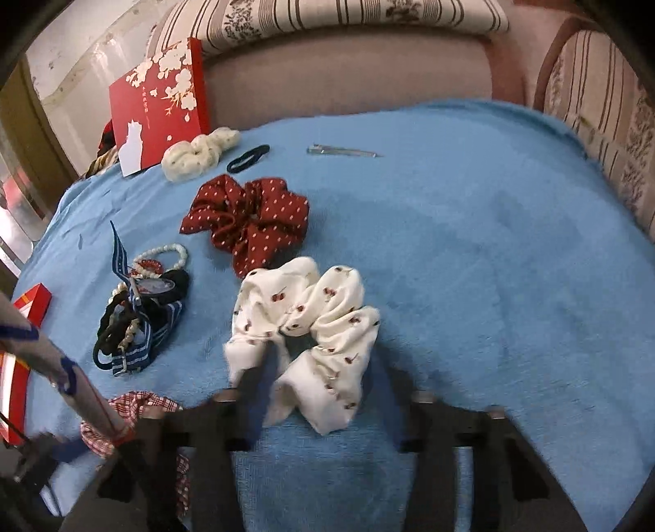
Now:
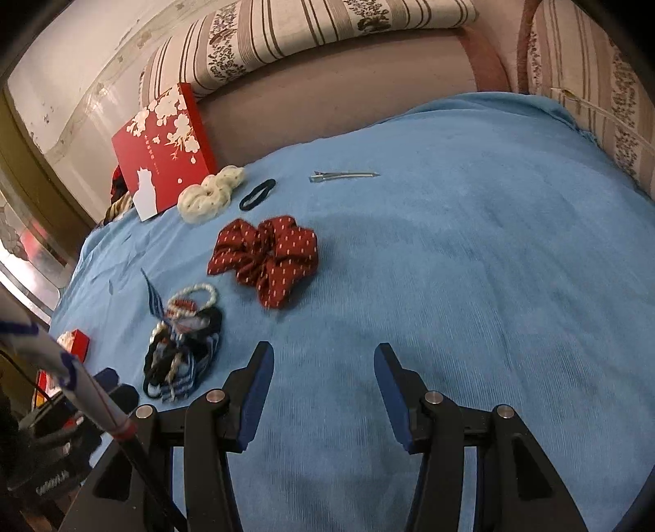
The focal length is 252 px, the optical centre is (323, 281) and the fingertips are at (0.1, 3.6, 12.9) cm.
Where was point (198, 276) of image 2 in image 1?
[170, 235]
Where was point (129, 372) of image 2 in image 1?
[84, 335]
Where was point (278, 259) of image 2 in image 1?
[262, 223]
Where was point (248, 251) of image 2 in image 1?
[229, 211]
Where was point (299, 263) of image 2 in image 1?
[285, 232]
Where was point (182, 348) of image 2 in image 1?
[139, 314]
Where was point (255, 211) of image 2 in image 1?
[243, 174]
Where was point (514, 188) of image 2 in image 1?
[523, 197]
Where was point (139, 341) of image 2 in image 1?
[98, 302]
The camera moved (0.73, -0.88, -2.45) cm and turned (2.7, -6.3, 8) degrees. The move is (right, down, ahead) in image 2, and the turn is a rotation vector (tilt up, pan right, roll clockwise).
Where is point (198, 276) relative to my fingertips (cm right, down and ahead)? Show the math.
In image 1: (170, 235)
Lens distortion: too large to triangulate
Depth by eye ~ 26.1 cm
Right of the camera ~ -14.2 cm
Down from the camera ~ -0.7 cm
Offset = (right, down, depth) - fingertips = (-14.2, -0.7, 26.1) - (0.1, 3.6, 12.9) = (-14.3, -4.3, 13.2) cm
Between the fingers? no
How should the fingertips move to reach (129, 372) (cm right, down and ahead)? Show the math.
In image 1: (84, 335)
Lens distortion: too large to triangulate
Depth by eye ~ 21.2 cm
Right of the camera ~ -22.5 cm
Down from the camera ~ 10.5 cm
Offset = (right, down, depth) - fingertips = (-22.5, 10.5, 21.2) - (0.1, 3.6, 12.9) = (-22.6, 6.9, 8.3) cm
Between the fingers? no
